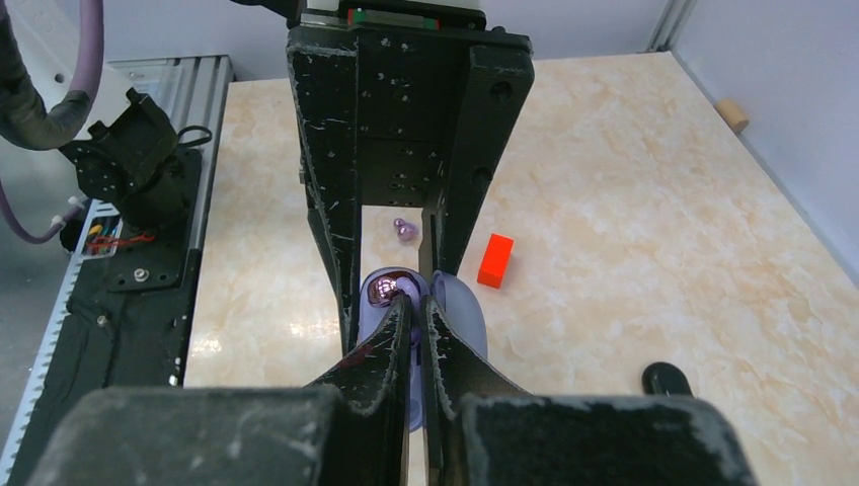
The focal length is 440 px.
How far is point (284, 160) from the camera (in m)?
0.56
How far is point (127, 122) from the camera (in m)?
0.39
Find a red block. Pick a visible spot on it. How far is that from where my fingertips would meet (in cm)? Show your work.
Where the fingertips would meet: at (418, 306), depth: about 14.9 cm
Red block: at (496, 257), depth: about 45.2 cm
Forward = object depth - fingertip depth = 45.2 - 14.9 = 30.3 cm
Right of the fingertips: about 7.3 cm
Down from the fingertips: about -0.9 cm
Distance = sqrt(forward^2 + right^2 + down^2) = sqrt(30.3^2 + 7.3^2 + (-0.9)^2) = 31.2 cm
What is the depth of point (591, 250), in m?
0.49
